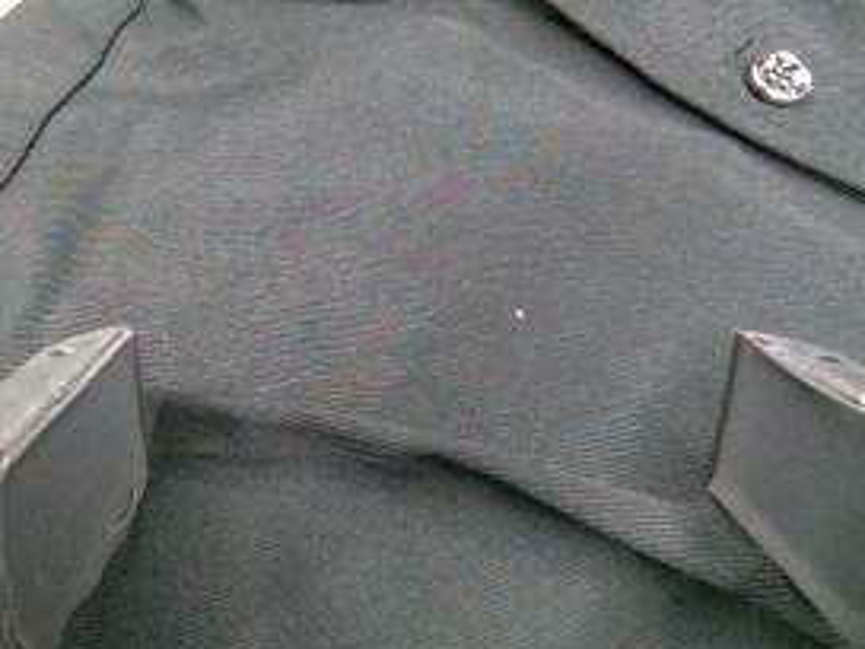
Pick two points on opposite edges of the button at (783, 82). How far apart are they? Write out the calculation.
Real size ≈ 1.2 cm
Edges: (759, 58), (802, 101)
Size in the image = √((802 − 759)² + (101 − 58)²) = 61 px
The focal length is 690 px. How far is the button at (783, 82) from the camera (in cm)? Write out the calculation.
Depth = focal length × real size ÷ size in the image = 690 × 1.2 ÷ 61 = 13.6 cm
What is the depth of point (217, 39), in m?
0.142
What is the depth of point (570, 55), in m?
0.137
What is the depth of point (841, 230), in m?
0.115
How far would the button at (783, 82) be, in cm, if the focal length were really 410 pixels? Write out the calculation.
Depth = focal length × real size ÷ size in the image = 410 × 1.2 ÷ 61 = 8.1 cm
